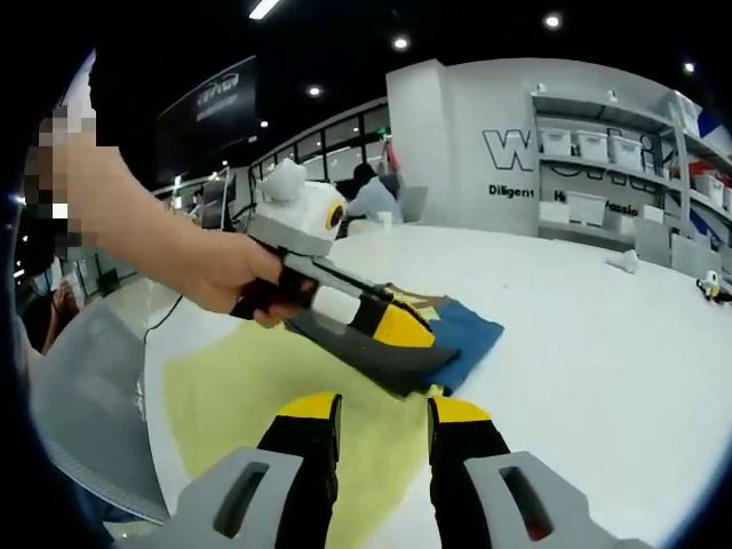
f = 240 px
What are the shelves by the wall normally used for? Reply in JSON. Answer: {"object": "shelves", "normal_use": "storing and organising items"}
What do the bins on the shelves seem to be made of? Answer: Probably plastic
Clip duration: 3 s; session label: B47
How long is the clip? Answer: The clip is 3 s long.
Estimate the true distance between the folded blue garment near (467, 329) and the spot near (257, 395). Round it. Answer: Approximately 0.28 meters.
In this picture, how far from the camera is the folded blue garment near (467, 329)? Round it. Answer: Approximately 0.31 meters.
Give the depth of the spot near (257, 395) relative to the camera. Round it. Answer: Approximately 0.23 meters.
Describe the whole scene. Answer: A hand holds a gripper device with a yellow tip over a white table where yellow and blue fabric is lying. Another pair of yellow-tipped gripper jaws is at the bottom of the view. Behind the table are a pale wall with lettering, storage shelves and a dark ceiling with bright lights.
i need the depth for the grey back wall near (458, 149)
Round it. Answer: Approximately 2.30 meters.
